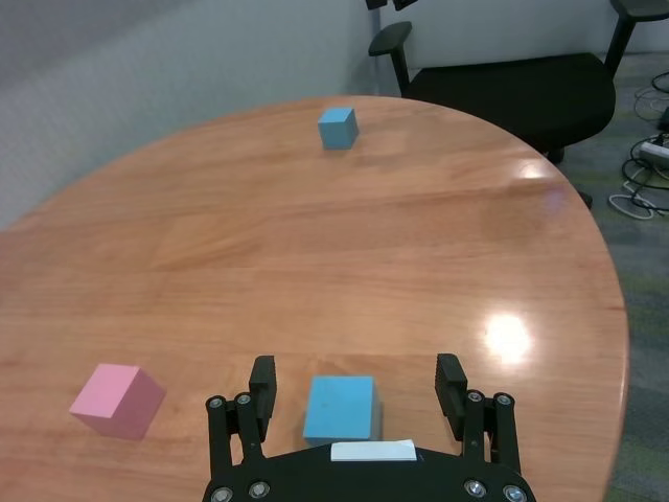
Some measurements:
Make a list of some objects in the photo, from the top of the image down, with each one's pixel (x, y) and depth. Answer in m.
1. black office chair: [552, 104], 1.003 m
2. blue cube: [339, 130], 0.405 m
3. black cable: [659, 139], 1.374 m
4. white power strip: [651, 153], 1.328 m
5. pink cube: [118, 401], 0.218 m
6. blue cube: [339, 408], 0.183 m

